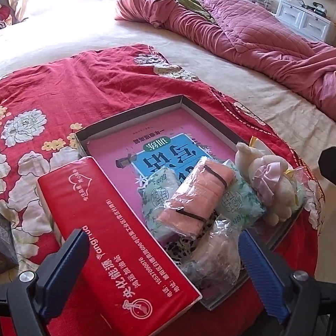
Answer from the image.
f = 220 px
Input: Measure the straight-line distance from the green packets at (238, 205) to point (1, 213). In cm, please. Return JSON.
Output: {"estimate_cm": 32.1}
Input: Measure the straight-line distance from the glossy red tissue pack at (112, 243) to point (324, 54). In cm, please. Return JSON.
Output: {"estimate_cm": 91.6}
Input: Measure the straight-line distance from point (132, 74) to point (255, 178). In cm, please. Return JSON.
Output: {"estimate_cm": 37.7}
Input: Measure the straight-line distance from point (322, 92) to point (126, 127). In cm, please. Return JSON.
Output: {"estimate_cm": 61.7}
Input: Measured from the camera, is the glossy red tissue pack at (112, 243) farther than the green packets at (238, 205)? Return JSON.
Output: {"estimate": false}
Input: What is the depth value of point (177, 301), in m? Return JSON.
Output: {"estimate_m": 0.138}
